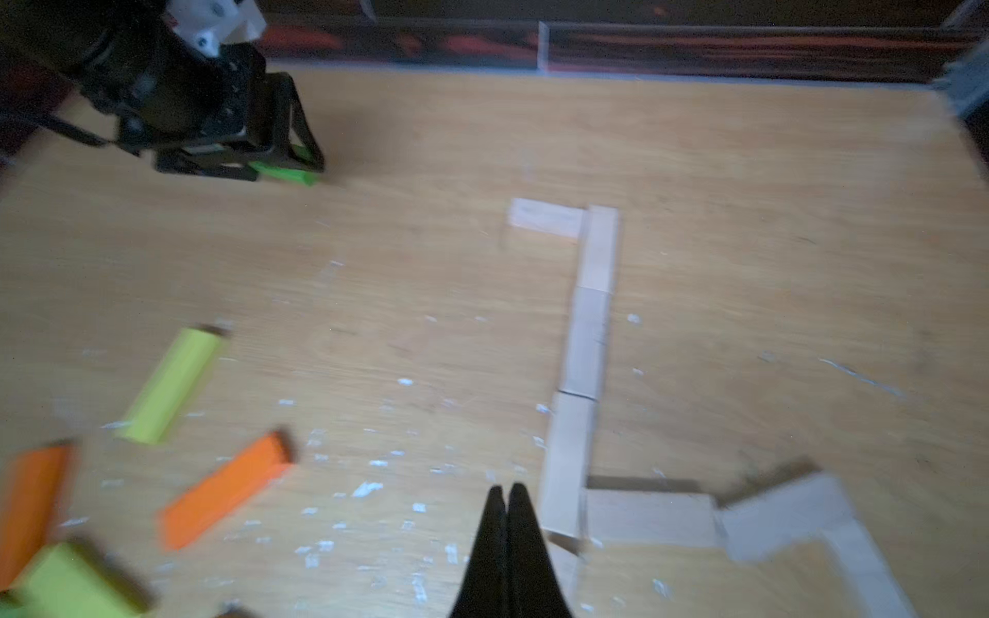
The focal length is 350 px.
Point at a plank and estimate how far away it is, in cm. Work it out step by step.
Pixel: (636, 518)
Endpoints: (586, 515), (715, 521)
Span in the image = √((715 - 586)² + (521 - 515)²) = 129 px
True span ≈ 9.2 cm
Depth = focal length · true span / span in the image = 350 · 9.2 / 129 = 25.0 cm
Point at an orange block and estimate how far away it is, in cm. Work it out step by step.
Pixel: (224, 490)
Endpoints: (211, 474), (235, 507)
Span in the image = √((235 - 211)² + (507 - 474)²) = 41 px
True span ≈ 3.0 cm
Depth = focal length · true span / span in the image = 350 · 3.0 / 41 = 25.6 cm
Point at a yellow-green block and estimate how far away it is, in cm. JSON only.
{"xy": [170, 387], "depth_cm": 29.8}
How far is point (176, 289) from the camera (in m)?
0.342
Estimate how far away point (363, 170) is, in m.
0.398
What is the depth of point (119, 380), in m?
0.307
